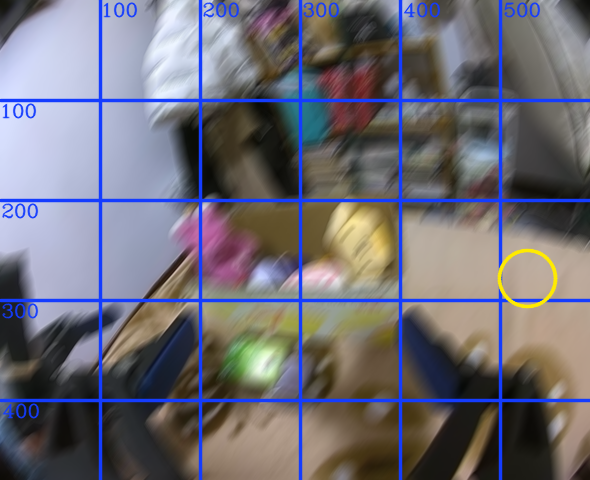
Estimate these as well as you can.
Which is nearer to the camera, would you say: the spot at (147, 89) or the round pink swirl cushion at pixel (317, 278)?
round pink swirl cushion at pixel (317, 278)

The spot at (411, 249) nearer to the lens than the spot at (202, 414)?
no

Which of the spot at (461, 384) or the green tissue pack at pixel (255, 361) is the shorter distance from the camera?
spot at (461, 384)

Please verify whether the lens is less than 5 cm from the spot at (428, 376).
no

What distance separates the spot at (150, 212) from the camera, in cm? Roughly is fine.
108

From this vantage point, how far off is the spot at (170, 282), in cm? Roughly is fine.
51

